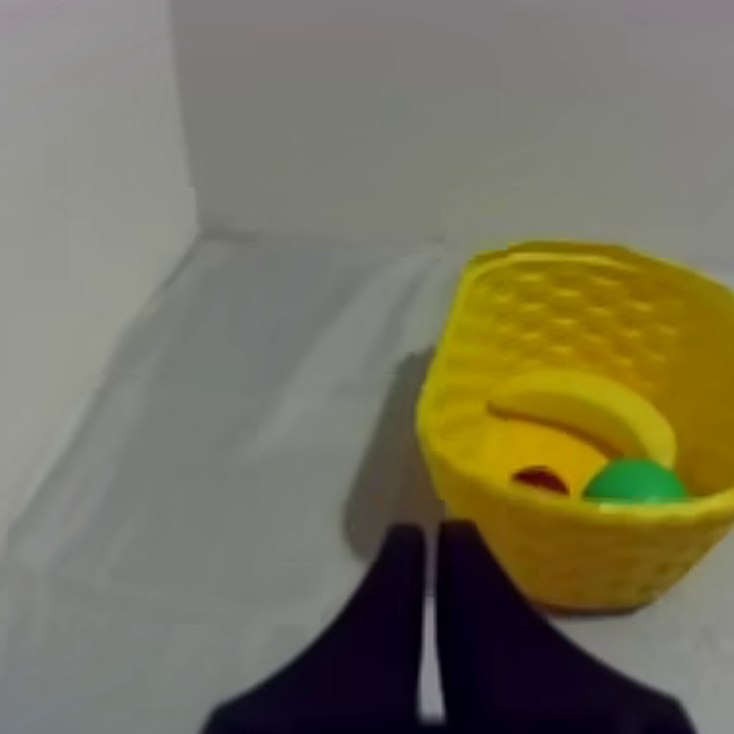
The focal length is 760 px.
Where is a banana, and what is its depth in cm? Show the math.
Pixel: (567, 399)
Opposite edges: (509, 380), (675, 438)
Size in pixels = sqrt((675 - 509)**2 + (438 - 380)**2) = 176 px
Physical size ~ 12.1 cm
Distance from the camera = focal length * physical size / size in pixels = 760 * 12.1 / 176 = 52.2 cm
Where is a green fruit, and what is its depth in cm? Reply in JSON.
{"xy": [635, 483], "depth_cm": 40.7}
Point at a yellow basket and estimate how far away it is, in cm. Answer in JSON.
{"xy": [598, 309], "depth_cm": 51.8}
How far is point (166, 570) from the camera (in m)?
0.443
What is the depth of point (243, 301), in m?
0.658
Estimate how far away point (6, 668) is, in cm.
38.6
